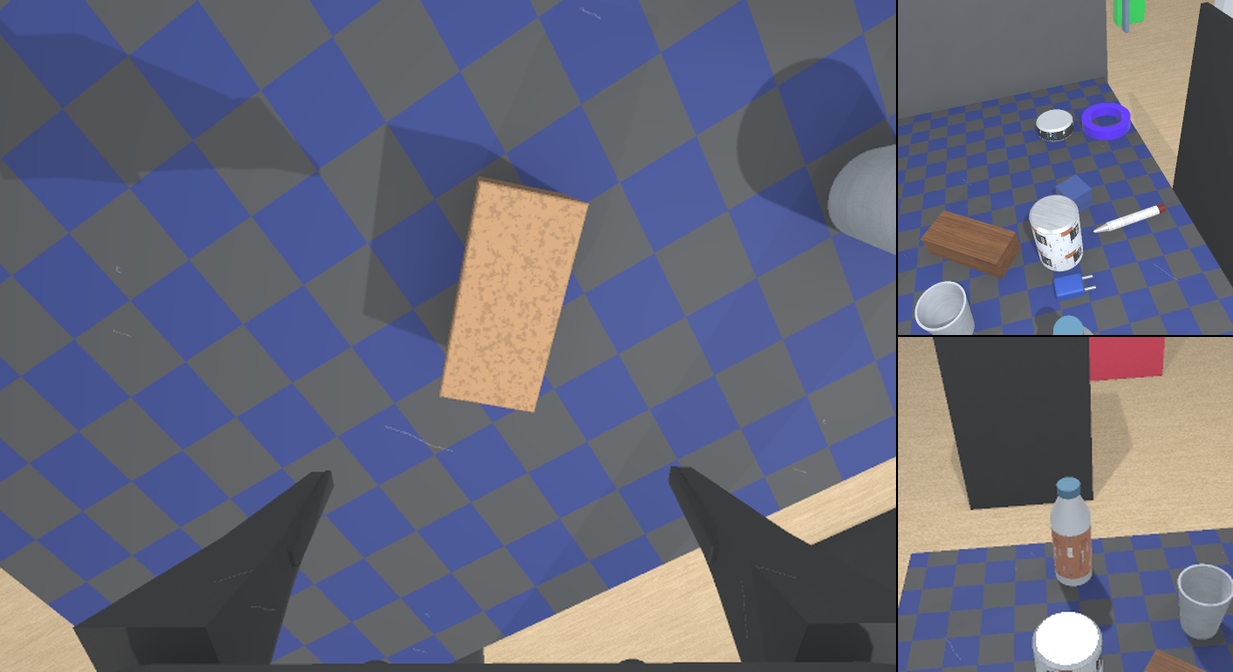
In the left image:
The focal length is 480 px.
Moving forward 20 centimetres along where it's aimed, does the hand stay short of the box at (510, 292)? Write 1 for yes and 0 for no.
0
